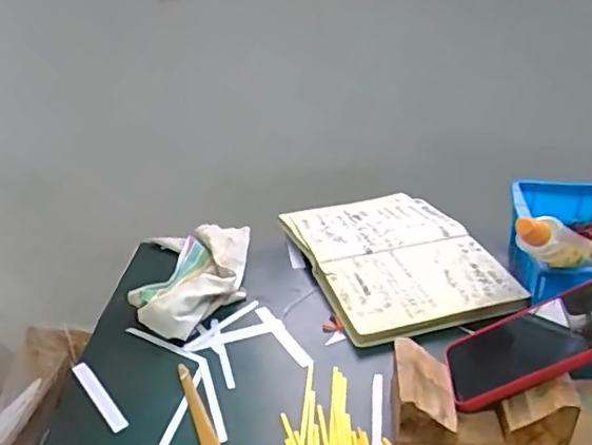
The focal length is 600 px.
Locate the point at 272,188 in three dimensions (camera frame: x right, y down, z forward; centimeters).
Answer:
(-5.7, -8.2, 143.3)

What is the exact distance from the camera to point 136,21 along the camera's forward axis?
4.616 ft

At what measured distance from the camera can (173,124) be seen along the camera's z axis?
1.537 m

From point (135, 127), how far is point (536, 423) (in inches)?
51.76

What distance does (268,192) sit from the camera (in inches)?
56.56

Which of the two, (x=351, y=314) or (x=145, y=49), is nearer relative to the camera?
(x=351, y=314)

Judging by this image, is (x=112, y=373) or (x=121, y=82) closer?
(x=112, y=373)

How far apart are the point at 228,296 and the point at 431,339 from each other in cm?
23.3

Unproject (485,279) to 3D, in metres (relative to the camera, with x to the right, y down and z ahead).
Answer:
(0.218, 0.066, 0.688)

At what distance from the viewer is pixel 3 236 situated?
1.483 meters

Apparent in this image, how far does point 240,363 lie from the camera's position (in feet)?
2.023

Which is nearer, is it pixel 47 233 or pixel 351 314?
pixel 351 314

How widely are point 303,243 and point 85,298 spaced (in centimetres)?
88.4

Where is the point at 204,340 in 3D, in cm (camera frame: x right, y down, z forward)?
(-9.8, 12.7, 64.4)

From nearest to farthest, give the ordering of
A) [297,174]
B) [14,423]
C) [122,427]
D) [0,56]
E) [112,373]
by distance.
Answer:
[122,427] < [112,373] < [14,423] < [297,174] < [0,56]

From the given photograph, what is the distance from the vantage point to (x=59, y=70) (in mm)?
1496

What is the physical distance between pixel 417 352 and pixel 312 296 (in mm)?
197

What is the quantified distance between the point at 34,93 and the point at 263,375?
1203mm

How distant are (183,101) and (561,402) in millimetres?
1258

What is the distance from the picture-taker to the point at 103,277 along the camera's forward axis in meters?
1.461

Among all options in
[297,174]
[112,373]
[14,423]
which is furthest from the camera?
[297,174]

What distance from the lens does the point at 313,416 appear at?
545 mm

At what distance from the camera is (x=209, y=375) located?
23.64 inches
